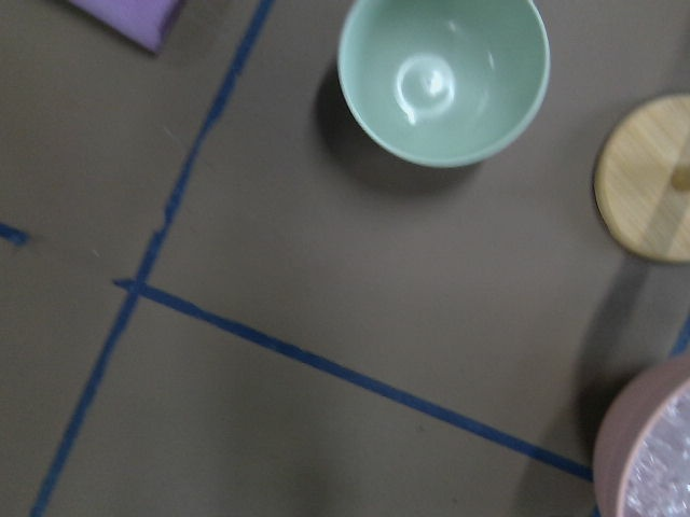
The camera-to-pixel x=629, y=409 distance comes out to 321 millimetres.
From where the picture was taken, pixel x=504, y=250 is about 381 millimetres away.
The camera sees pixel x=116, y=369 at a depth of 378 millimetres.
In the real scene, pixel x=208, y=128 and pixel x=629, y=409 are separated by 349 millimetres, point to point.
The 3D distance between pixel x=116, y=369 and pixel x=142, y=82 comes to 217 millimetres.
